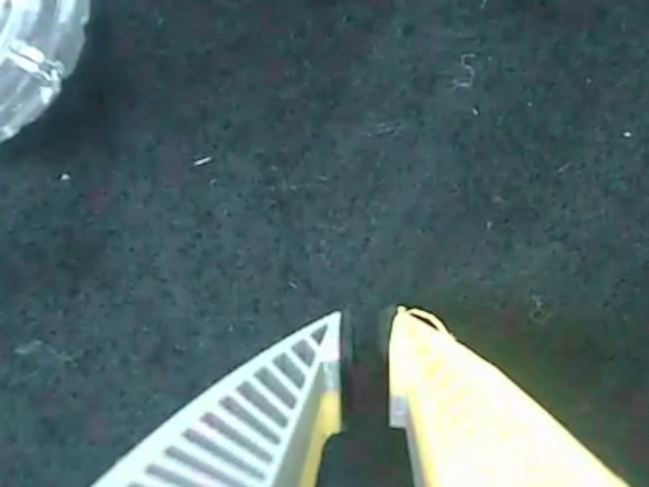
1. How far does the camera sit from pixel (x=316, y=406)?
11.1 cm.
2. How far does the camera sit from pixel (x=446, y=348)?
11.8 cm.
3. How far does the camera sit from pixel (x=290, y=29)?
13.6 cm.
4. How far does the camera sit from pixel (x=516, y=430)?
9.7 cm.
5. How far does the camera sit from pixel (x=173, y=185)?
13.9 cm.
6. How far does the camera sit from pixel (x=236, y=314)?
13.8 cm.
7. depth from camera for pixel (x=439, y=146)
13.4 cm.
